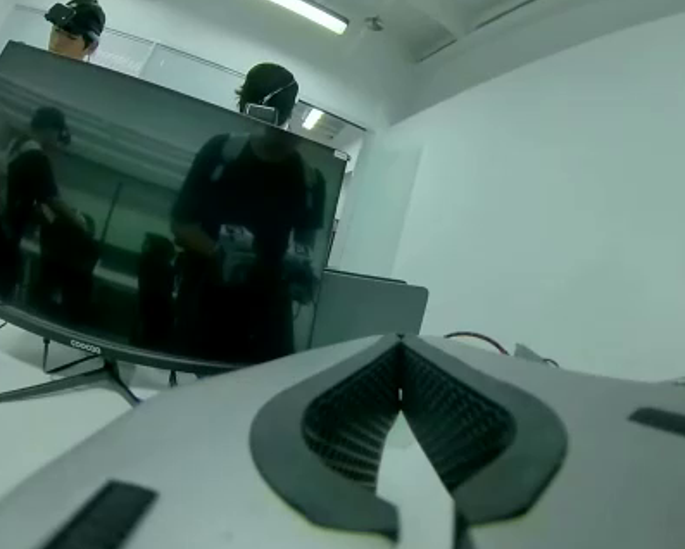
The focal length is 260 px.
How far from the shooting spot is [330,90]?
97.09 inches

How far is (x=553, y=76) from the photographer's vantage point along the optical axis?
922 millimetres

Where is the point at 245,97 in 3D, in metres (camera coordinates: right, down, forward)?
(-0.344, -0.551, 0.724)

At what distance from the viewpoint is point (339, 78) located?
8.008 feet

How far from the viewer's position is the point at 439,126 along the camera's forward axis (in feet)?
6.19

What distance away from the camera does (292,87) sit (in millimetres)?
703

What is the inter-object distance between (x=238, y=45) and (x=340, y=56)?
114.7cm

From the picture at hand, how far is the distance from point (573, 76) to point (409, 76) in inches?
94.64

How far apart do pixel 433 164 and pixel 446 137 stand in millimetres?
258

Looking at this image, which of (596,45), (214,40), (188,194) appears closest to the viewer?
(188,194)

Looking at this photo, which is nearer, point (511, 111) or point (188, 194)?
point (188, 194)

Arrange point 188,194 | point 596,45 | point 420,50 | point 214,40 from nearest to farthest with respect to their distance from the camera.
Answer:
point 188,194 → point 596,45 → point 214,40 → point 420,50

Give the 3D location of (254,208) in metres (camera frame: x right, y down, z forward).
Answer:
(-0.123, -0.087, 0.353)

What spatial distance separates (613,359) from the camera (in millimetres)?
740

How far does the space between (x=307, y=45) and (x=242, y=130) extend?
2973mm

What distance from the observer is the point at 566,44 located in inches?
36.64

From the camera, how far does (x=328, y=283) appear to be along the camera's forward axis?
0.53 meters

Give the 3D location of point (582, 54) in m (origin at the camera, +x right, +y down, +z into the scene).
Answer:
(1.326, -1.193, 0.719)

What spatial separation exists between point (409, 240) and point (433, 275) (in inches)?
17.19

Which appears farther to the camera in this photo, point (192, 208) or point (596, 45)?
point (596, 45)

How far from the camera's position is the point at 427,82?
2.50 meters

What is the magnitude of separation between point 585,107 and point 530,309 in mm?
1133

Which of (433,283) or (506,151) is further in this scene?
(433,283)
